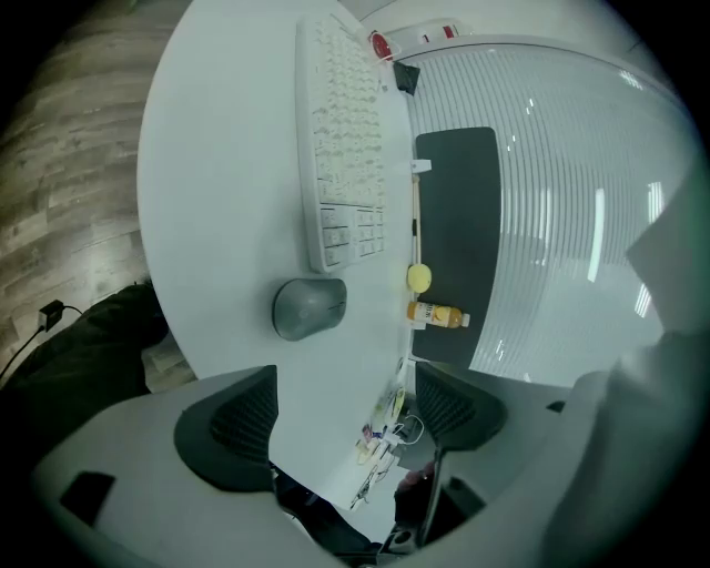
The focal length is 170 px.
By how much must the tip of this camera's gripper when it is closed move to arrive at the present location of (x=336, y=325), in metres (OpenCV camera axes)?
(-0.027, -0.003, 0.086)

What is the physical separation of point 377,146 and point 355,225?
0.118m

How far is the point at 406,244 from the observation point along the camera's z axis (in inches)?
16.65

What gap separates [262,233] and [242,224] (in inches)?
0.67

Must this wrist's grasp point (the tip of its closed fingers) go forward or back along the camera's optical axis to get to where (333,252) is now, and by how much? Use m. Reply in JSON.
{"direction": "forward", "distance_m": 0.051}

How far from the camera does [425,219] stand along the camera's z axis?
1.460ft

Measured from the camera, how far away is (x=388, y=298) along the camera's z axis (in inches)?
14.24

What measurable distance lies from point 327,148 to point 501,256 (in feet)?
1.638

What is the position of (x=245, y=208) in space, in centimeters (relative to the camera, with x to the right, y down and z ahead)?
(-7.7, -5.4, 10.3)

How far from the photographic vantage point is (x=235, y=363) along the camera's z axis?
0.108 m

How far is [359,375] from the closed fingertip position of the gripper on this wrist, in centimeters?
22.3

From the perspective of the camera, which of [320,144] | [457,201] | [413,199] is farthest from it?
[413,199]

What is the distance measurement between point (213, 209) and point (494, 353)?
2.427 ft

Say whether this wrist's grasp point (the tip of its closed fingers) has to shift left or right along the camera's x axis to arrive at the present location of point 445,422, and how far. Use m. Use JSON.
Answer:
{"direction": "right", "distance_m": 0.032}

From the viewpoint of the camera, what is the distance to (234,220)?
98 millimetres

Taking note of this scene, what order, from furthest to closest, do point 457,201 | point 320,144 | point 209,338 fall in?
1. point 457,201
2. point 320,144
3. point 209,338

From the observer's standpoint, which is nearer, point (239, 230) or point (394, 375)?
point (239, 230)

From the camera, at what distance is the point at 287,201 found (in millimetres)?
130

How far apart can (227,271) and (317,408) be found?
211 millimetres

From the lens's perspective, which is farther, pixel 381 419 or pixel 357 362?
pixel 381 419

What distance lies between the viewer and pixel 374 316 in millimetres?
312

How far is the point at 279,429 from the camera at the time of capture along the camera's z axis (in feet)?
0.467

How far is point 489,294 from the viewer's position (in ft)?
1.322

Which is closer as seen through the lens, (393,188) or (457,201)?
(393,188)

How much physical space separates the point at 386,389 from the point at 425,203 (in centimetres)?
57.8

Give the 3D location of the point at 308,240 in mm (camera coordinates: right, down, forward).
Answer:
(-40, -40, 150)

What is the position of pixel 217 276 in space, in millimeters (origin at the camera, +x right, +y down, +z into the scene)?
(-90, -4, 94)
